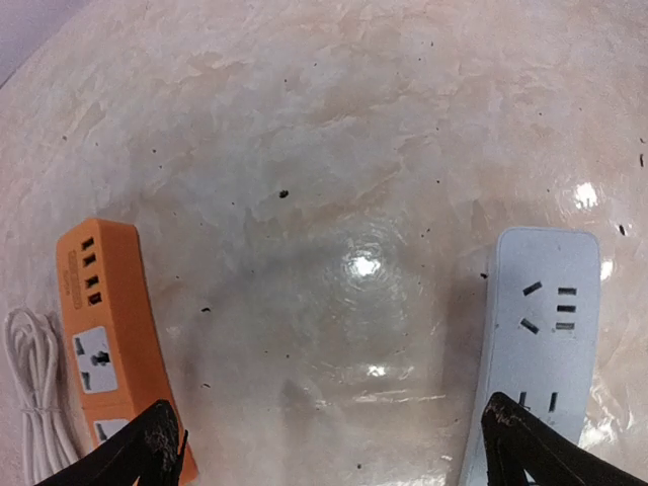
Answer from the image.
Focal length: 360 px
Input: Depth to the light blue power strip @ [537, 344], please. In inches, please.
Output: About 4.3 inches.
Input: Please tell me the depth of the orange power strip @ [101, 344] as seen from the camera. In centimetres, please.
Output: The depth is 15.7 centimetres.
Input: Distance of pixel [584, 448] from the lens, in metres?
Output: I'd say 0.118 metres.
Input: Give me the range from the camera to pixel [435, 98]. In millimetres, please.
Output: I'd estimate 161 millimetres.
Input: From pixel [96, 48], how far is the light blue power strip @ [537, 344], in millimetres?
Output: Approximately 388 millimetres.
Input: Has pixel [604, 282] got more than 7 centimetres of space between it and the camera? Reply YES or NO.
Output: YES
